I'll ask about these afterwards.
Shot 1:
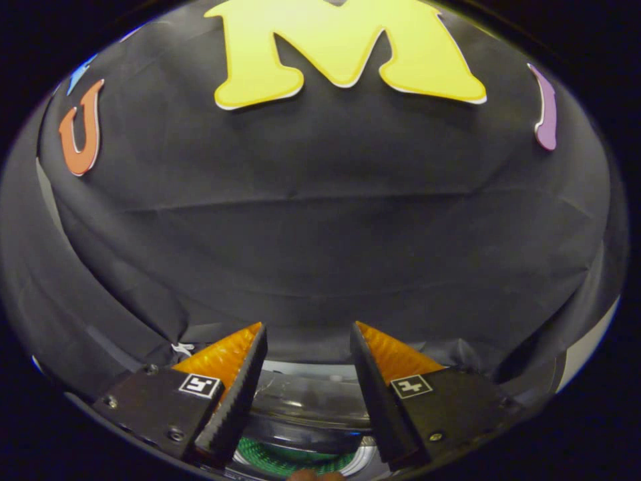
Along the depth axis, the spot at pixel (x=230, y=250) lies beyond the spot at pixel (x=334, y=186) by 10.9 cm.
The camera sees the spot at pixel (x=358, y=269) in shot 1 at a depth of 42.7 cm.
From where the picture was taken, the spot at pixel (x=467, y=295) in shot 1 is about 46.0 cm away.
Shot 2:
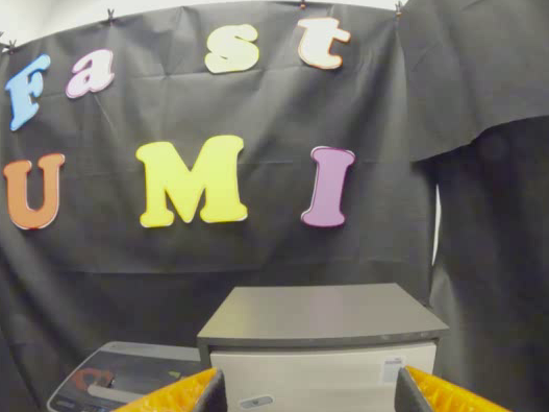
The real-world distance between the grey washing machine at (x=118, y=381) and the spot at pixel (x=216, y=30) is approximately 137.9 cm.
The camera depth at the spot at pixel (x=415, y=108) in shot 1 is 22.0 cm.
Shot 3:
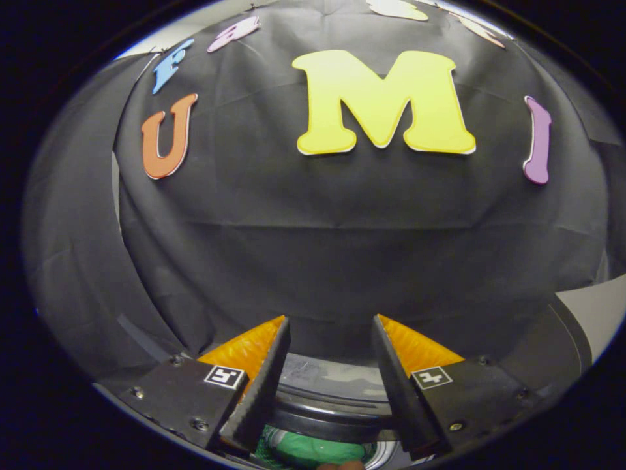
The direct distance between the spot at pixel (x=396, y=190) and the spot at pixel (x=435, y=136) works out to 16.1 cm.
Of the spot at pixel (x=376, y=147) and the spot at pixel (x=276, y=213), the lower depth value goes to the spot at pixel (x=376, y=147).
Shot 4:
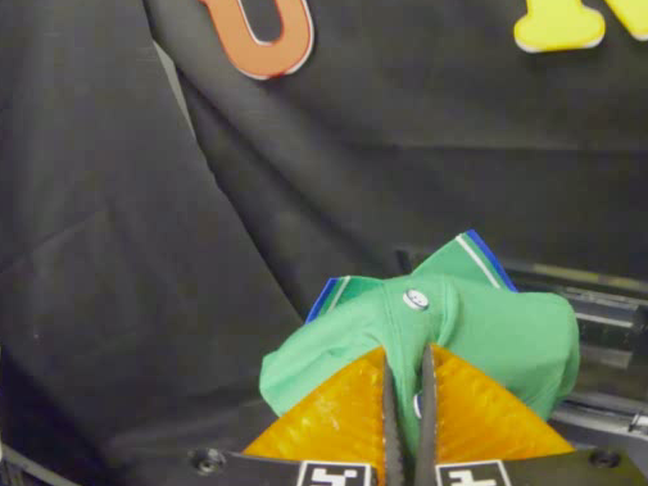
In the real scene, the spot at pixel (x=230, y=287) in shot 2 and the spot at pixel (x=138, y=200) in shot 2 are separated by 46.7 cm, point to point.
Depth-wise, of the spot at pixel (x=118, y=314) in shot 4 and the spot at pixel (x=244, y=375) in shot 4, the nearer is the spot at pixel (x=118, y=314) in shot 4.
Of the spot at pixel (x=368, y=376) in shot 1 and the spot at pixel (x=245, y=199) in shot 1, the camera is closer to the spot at pixel (x=368, y=376) in shot 1.
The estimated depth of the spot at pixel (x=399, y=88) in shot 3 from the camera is 30.4 cm.
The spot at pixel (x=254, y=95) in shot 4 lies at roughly 85.1 cm from the camera.
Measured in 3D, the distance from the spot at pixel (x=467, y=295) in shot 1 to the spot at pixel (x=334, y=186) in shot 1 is 47.8 cm.
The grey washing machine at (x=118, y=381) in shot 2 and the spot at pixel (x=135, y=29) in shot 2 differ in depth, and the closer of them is the grey washing machine at (x=118, y=381) in shot 2.
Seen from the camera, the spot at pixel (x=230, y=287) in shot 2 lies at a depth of 108.7 cm.
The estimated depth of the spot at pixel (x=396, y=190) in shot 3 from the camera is 39.2 cm.
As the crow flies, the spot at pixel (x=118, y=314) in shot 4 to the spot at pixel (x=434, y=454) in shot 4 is 116.6 cm.
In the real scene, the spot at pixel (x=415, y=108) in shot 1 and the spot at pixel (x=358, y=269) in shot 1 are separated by 35.1 cm, point to point.
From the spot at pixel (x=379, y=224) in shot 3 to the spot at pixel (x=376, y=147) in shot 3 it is 18.4 cm.
